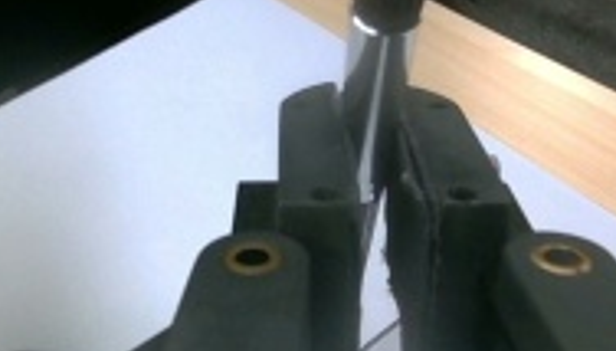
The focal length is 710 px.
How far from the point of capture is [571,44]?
1505 mm

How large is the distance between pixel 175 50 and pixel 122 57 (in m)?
0.043

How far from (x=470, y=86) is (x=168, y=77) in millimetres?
217

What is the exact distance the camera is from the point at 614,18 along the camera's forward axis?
1.536 m

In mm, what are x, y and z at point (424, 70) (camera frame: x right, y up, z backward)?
(84, 76, -511)

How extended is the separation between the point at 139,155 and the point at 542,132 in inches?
10.21

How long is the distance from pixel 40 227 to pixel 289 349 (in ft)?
1.345

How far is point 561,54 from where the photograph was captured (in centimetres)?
148.6

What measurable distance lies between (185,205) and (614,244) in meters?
0.237

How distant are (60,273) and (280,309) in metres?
0.373

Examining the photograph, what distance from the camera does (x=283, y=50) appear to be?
1.704 ft

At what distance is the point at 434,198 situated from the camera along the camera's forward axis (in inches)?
3.15

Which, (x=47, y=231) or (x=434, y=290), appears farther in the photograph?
(x=47, y=231)

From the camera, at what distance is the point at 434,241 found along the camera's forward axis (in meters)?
0.081

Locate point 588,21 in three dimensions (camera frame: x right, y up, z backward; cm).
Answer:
(61.8, 34.1, -154.7)

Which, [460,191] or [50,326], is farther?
[50,326]

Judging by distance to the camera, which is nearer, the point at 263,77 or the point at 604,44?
the point at 263,77

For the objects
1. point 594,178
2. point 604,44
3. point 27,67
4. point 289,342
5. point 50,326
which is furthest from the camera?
point 604,44

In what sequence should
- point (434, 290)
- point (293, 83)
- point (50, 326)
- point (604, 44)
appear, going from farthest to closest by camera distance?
1. point (604, 44)
2. point (293, 83)
3. point (50, 326)
4. point (434, 290)

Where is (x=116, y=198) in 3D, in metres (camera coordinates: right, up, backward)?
(-0.119, -0.013, -0.444)

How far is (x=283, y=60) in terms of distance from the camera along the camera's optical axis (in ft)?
1.677

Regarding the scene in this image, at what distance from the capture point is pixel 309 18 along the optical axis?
576 mm

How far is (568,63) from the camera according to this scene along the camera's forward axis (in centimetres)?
146.0
